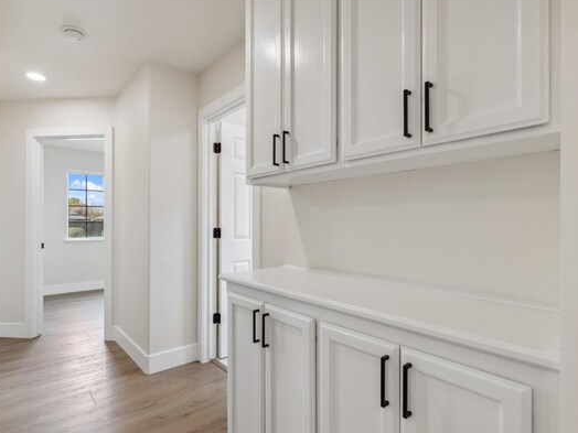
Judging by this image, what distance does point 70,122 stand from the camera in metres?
3.51

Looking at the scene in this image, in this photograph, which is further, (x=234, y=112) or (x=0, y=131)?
(x=0, y=131)

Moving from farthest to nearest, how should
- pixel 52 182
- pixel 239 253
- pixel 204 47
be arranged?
pixel 52 182 > pixel 239 253 > pixel 204 47

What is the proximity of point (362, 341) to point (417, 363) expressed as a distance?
18 centimetres

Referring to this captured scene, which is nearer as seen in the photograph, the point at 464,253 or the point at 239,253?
the point at 464,253

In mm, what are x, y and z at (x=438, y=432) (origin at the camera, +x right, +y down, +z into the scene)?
(389, 566, 916)

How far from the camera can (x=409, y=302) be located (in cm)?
118

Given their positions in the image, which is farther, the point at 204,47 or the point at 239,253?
the point at 239,253

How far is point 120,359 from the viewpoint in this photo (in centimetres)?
293

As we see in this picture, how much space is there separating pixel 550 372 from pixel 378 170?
2.94ft

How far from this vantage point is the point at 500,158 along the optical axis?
3.92 feet

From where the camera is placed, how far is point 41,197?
358 centimetres

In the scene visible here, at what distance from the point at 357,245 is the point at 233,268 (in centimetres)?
165

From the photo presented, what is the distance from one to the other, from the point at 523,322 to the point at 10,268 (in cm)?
441

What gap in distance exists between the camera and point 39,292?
3570mm

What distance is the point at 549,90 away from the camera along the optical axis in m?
0.85

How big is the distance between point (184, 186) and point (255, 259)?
3.55ft

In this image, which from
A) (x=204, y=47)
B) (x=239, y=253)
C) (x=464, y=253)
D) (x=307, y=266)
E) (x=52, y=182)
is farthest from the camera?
(x=52, y=182)

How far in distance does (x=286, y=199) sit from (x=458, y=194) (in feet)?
3.25

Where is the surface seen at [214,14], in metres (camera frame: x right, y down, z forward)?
(-0.47, -1.27, 2.15)

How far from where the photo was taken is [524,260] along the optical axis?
3.75 feet

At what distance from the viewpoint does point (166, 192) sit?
2.81 meters

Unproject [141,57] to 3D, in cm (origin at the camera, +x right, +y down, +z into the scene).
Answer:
(-116, -125, 267)
